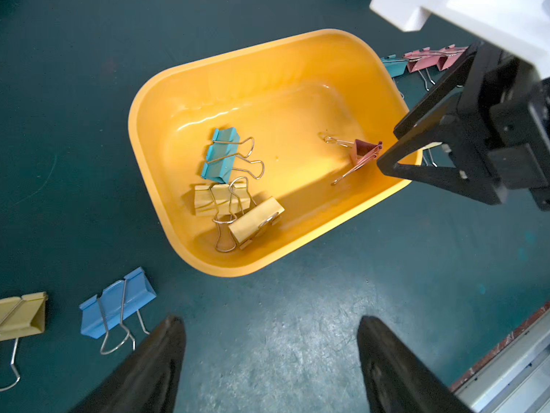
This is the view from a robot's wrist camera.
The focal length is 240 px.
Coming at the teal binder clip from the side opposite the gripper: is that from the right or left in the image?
left
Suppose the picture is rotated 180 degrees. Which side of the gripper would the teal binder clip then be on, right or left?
right
